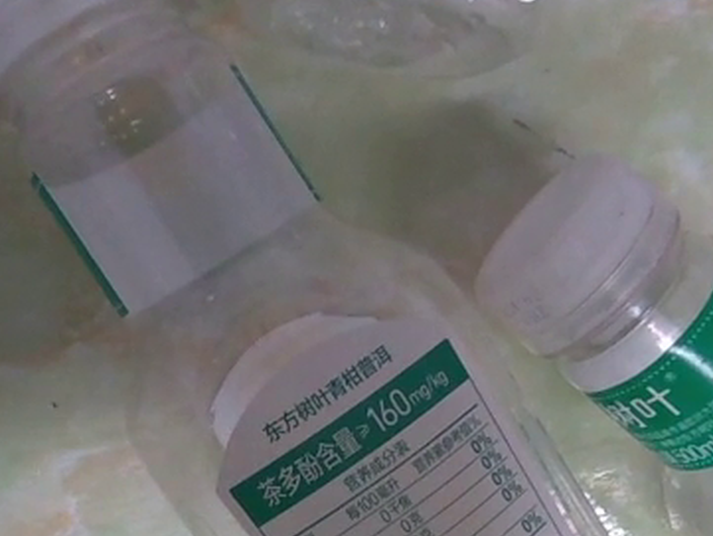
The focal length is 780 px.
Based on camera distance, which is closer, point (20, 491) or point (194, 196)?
point (194, 196)

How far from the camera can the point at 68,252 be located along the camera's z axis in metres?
0.165

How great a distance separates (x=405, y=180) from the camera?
0.181 meters

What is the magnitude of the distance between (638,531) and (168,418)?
0.399 ft

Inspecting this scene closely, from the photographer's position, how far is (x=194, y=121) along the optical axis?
0.131 m

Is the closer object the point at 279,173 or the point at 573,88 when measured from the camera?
the point at 279,173

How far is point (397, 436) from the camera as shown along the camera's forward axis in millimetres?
115

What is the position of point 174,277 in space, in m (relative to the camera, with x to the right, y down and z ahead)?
(-0.030, 0.002, 0.129)

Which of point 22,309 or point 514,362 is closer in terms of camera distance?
point 22,309

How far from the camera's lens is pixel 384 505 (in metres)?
0.114

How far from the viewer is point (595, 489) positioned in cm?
19.1

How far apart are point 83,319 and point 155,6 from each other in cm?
6.8

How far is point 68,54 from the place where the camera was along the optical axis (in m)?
0.128

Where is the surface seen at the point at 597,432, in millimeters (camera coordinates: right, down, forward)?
(61, 41, 191)

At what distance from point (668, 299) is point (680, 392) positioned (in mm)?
18

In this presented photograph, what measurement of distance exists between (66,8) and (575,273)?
99 millimetres

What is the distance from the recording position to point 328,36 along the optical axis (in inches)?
6.96

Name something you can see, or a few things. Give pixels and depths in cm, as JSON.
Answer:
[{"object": "labelled bottle", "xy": [342, 497], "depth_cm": 11.3}]
